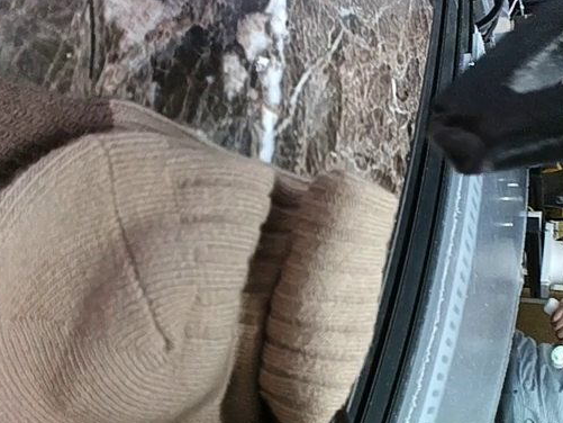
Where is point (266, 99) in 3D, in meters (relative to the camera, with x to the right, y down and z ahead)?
(-0.004, -0.029, 0.096)

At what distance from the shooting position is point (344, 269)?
78 millimetres

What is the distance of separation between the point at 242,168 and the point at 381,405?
136 millimetres

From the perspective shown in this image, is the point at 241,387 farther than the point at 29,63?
Yes

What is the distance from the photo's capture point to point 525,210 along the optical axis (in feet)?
1.784

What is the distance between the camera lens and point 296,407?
0.243ft

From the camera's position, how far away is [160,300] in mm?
59

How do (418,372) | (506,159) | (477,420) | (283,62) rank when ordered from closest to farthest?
(506,159) → (283,62) → (418,372) → (477,420)

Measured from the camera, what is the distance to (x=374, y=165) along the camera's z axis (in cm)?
14.1

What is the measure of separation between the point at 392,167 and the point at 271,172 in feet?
0.293

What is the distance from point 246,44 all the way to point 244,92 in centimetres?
1.3

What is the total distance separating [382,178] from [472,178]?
5.23 inches

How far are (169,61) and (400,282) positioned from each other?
0.438 feet

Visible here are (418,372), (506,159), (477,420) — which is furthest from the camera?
(477,420)

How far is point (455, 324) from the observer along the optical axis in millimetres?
227

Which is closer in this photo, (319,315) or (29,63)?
(29,63)

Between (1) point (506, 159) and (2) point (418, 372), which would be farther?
(2) point (418, 372)

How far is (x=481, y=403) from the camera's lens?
13.96 inches

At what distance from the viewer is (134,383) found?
0.179ft

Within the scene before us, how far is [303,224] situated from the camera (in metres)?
0.079

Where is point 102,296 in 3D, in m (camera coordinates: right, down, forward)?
(-0.027, 0.013, 0.053)

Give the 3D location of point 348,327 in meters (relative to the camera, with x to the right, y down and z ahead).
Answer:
(0.014, 0.025, 0.080)

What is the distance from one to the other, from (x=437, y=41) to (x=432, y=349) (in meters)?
0.180
